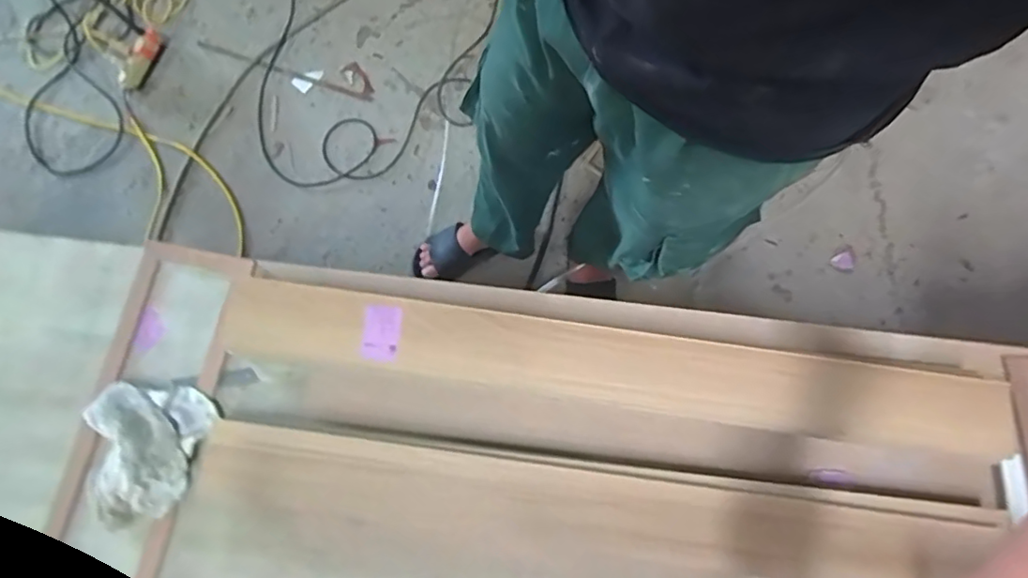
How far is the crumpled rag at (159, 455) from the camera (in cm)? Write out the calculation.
Edge pixels: (119, 380), (119, 529)
True size ≈ 16.7 cm
Size in pixels = 529 - 380 = 149 px
Focal length ≈ 580 px
Distance from the camera = focal length × true size / size in pixels = 580 × 16.7 / 149 = 65.0 cm
